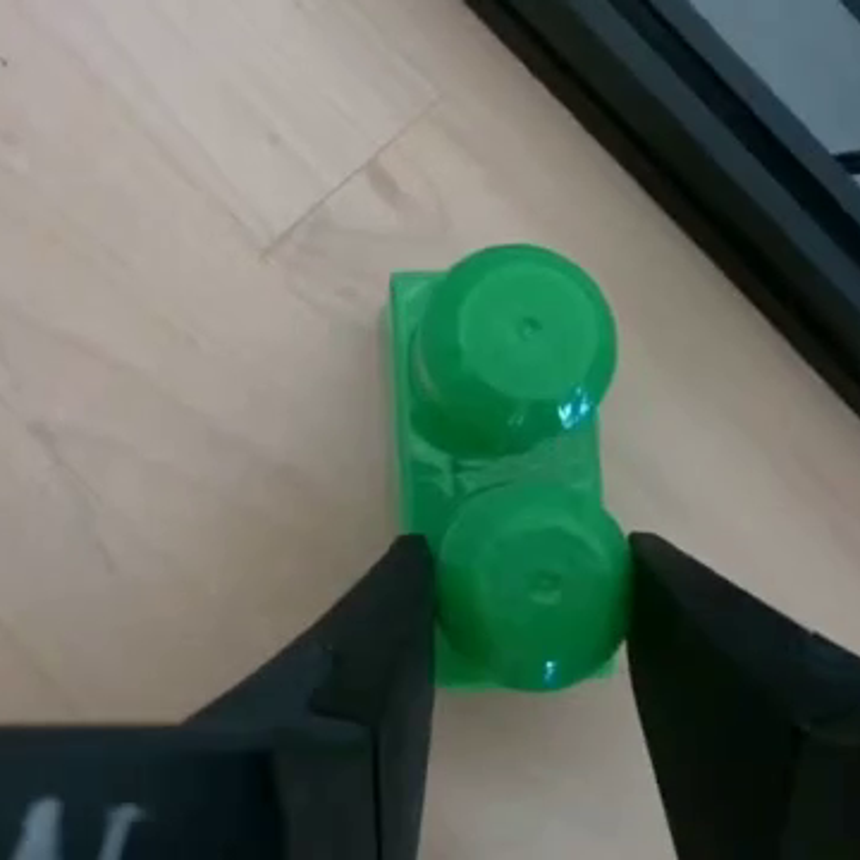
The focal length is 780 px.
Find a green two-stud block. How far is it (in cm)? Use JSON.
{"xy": [505, 467], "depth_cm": 10.3}
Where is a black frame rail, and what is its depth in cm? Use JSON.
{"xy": [803, 266], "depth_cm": 12.6}
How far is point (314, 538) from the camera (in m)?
0.11
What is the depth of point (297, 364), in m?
0.12
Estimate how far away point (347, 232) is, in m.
0.12
